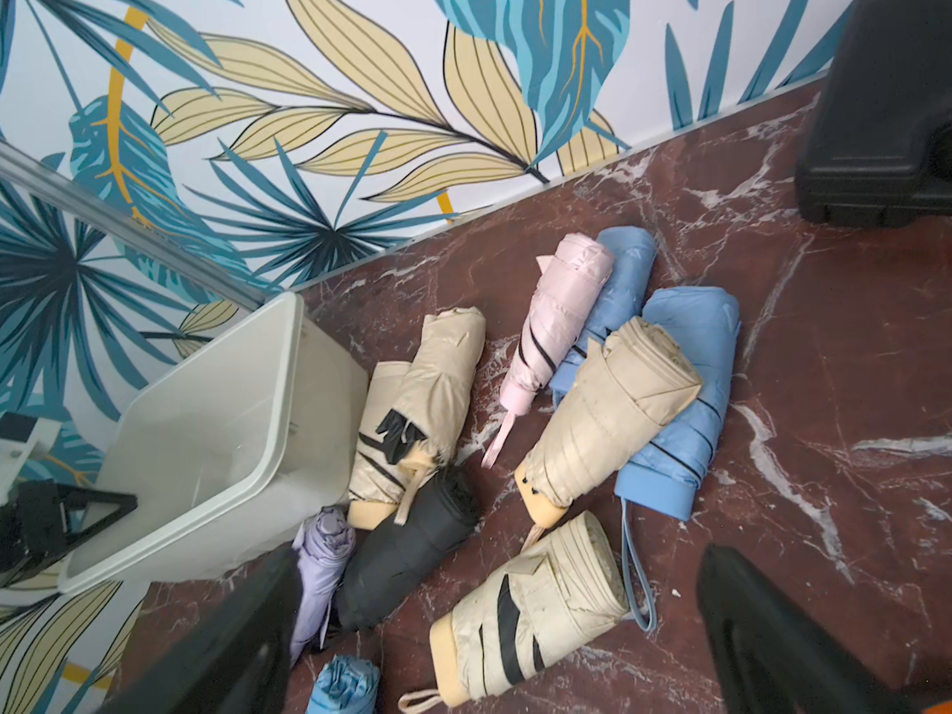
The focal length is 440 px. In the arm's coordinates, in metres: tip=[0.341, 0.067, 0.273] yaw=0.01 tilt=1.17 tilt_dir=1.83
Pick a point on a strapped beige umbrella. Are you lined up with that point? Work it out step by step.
Strapped beige umbrella: at (536, 602)
Where the gripper would land, going straight down: (716, 636)
Gap right in the image ≈ -0.104 m
Gap up in the image ≈ 0.018 m
Image right, in the arm's axes = (cos(yaw), sin(yaw)) = (cos(0.01), sin(0.01)) = (1.000, 0.010)
Image up, in the arm's axes = (-sin(yaw), cos(yaw)) = (-0.010, 1.000)
Move = gap right × image right + gap up × image up = -0.104 × (1.000, 0.010) + 0.018 × (-0.010, 1.000) = (-0.104, 0.017) m
New position = tip + move = (0.341, 0.067) + (-0.104, 0.017) = (0.237, 0.084) m
Distance to move = √((-0.104)² + 0.017²) = 0.105 m
Lined up (within 0.02 m)? 0.105 ≥ 0.02, so no
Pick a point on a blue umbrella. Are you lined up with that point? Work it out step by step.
Blue umbrella: at (708, 348)
Where the gripper would land, going straight down: (716, 636)
Gap right in the image ≈ 0.045 m
Gap up in the image ≈ 0.160 m
Image right, in the arm's axes = (cos(yaw), sin(yaw)) = (cos(0.01), sin(0.01)) = (1.000, 0.010)
Image up, in the arm's axes = (-sin(yaw), cos(yaw)) = (-0.010, 1.000)
Move = gap right × image right + gap up × image up = 0.045 × (1.000, 0.010) + 0.160 × (-0.010, 1.000) = (0.043, 0.160) m
New position = tip + move = (0.341, 0.067) + (0.043, 0.160) = (0.384, 0.227) m
Distance to move = √(0.043² + 0.160²) = 0.166 m
Lined up (within 0.02 m)? 0.166 ≥ 0.02, so no
